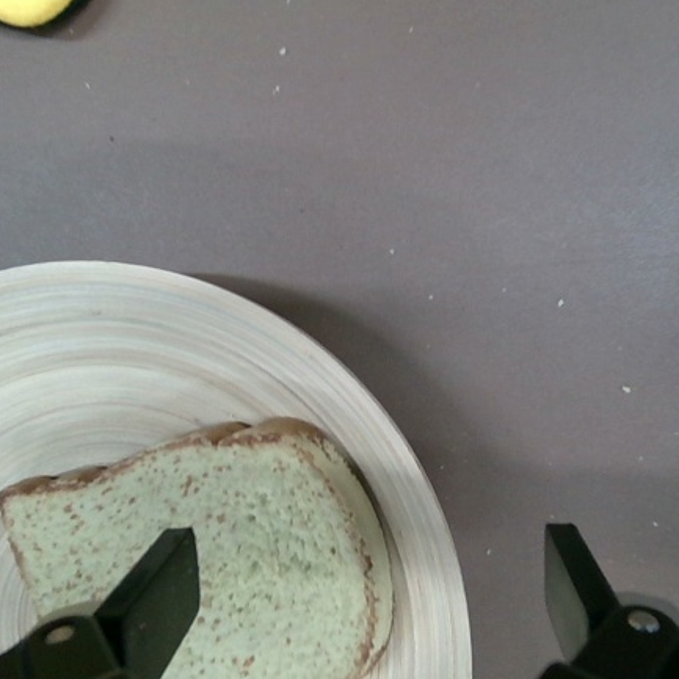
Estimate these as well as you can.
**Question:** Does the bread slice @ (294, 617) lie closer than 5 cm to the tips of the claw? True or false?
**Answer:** false

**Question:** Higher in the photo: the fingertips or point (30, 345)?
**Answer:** point (30, 345)

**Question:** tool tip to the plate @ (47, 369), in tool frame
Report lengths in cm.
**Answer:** 13.1 cm to the left, 3.1 cm up and 7.7 cm forward

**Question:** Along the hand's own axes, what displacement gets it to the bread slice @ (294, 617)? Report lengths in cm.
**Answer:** 3.1 cm to the left, 5.4 cm down and 4.7 cm forward

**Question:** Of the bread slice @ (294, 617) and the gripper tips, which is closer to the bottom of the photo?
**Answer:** the bread slice @ (294, 617)

